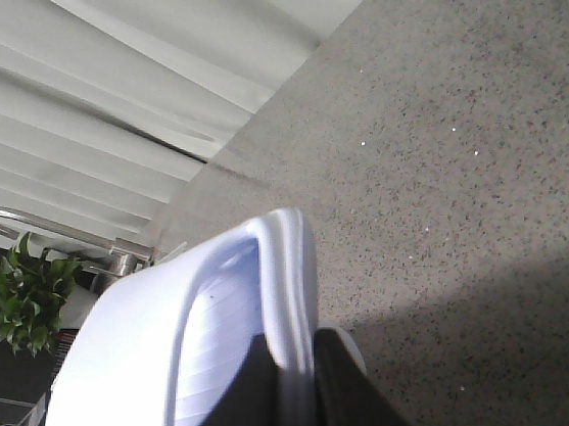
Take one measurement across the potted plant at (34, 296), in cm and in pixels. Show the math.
Real size ~ 30.9 cm
Opposite edges: (10, 343), (54, 259)
Size in the image = sqrt((54 - 10)**2 + (343 - 259)**2) = 95 px
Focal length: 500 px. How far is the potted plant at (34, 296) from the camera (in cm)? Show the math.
Depth = focal length * real size / size in the image = 500 * 30.9 / 95 = 162.6 cm
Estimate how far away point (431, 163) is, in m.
0.395
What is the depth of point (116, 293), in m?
0.179
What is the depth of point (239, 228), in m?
0.139
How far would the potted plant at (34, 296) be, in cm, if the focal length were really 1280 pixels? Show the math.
Depth = focal length * real size / size in the image = 1280 * 30.9 / 95 = 416.3 cm
